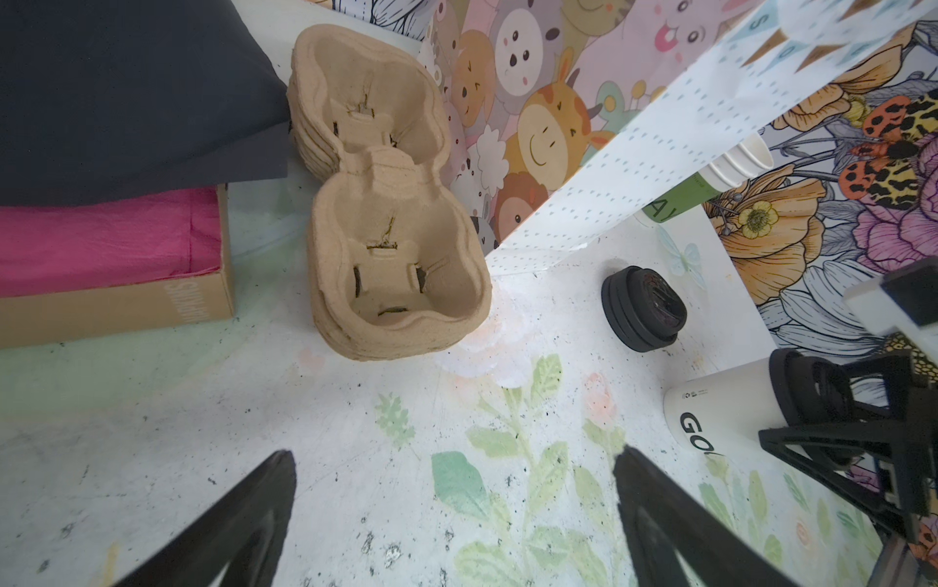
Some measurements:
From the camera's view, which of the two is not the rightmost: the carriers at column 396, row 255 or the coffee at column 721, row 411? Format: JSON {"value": "the carriers"}
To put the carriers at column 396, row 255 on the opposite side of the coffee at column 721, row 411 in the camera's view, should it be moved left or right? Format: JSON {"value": "right"}
